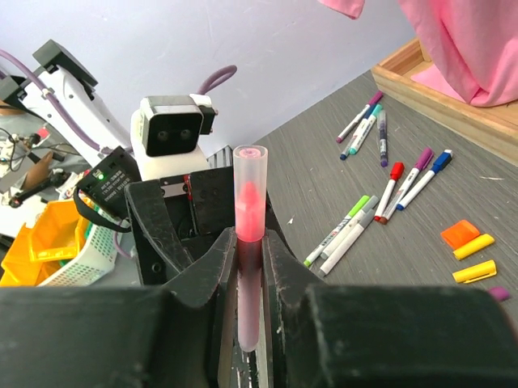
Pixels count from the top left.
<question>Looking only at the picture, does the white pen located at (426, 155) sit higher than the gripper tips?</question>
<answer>yes</answer>
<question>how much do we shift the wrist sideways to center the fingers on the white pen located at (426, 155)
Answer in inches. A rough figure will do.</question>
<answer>10 inches to the right</answer>
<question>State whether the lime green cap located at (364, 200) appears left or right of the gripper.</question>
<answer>right</answer>
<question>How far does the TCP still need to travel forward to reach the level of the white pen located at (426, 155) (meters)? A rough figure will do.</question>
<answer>0.26 meters</answer>
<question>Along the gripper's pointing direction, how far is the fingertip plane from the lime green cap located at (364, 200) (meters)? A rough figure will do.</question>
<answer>0.22 meters</answer>
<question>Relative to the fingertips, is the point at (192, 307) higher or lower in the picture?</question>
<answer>lower</answer>
